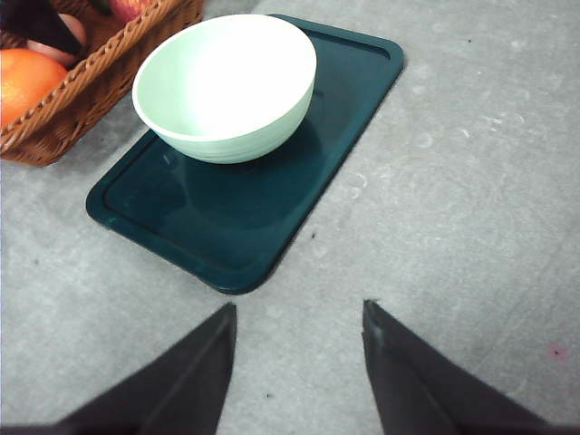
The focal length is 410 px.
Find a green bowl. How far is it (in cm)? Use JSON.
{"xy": [222, 91], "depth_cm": 34.6}
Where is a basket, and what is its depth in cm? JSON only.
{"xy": [47, 130], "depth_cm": 32.0}
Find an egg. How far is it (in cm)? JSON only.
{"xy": [75, 26], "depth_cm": 39.2}
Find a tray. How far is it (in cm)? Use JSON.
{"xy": [222, 221], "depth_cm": 29.8}
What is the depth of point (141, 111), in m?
0.28
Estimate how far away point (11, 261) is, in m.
0.31
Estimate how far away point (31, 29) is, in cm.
32.0
